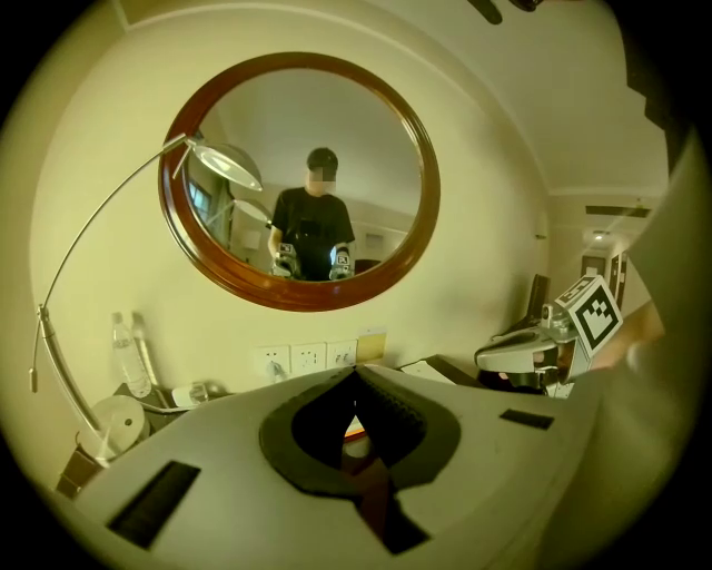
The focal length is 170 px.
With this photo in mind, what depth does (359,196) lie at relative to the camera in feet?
1.36

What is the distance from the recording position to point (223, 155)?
0.461 ft

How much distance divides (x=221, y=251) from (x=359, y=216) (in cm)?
33.2

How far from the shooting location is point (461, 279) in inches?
25.52

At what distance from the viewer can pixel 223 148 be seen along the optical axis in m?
0.14

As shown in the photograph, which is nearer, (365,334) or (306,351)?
(306,351)

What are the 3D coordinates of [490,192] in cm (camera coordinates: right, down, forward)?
(76.3, -49.4, 69.5)

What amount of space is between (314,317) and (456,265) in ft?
1.93

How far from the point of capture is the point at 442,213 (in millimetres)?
548

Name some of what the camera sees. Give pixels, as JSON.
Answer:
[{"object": "round wood-framed mirror", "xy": [298, 179]}]

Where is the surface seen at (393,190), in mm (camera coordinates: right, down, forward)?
(127, -270, 452)

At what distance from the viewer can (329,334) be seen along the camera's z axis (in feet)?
1.44

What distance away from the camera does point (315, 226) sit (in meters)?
0.38

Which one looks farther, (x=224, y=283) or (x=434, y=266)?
(x=434, y=266)

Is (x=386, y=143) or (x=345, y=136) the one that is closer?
(x=345, y=136)

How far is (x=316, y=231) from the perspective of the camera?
382 mm

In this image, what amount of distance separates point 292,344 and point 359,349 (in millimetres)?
200

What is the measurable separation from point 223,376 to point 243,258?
0.31 metres
